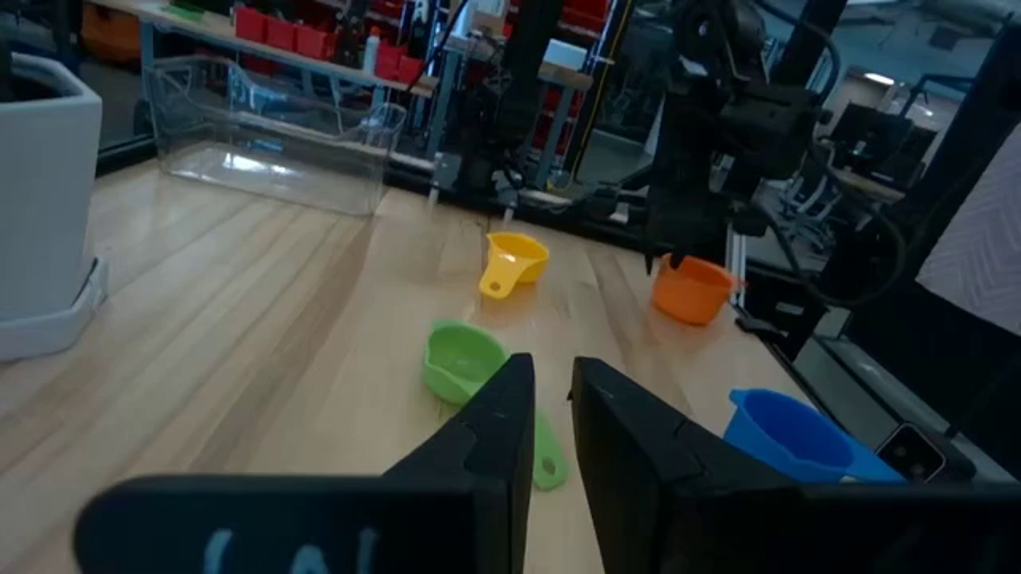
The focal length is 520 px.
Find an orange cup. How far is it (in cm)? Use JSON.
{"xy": [693, 287], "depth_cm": 58.0}
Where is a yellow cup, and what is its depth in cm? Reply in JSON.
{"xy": [519, 255], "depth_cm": 52.4}
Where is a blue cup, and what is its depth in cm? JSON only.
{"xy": [817, 439], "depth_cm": 37.7}
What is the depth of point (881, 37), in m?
4.271
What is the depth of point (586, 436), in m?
0.092
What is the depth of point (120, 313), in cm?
33.6
